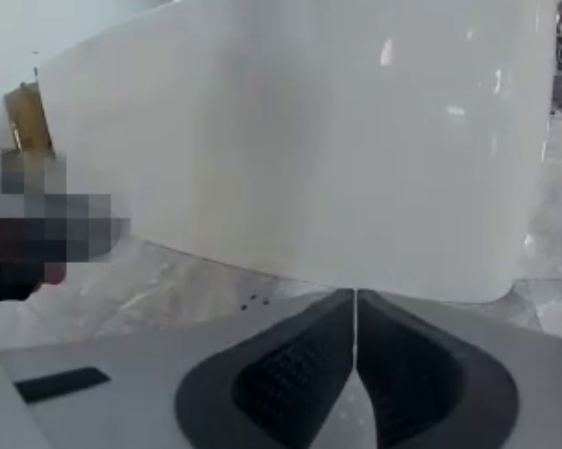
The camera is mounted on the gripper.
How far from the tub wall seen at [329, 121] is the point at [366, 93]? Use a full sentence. The actual distance between the point at [366, 93] and the tub wall seen at [329, 121] is close to 7.0 cm.
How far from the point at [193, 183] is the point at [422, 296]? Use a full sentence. The actual distance between the point at [422, 296] and the point at [193, 183] is close to 50.3 cm.
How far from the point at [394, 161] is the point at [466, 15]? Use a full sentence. The actual distance between the point at [466, 15] and the point at [394, 161] is close to 22.3 cm.
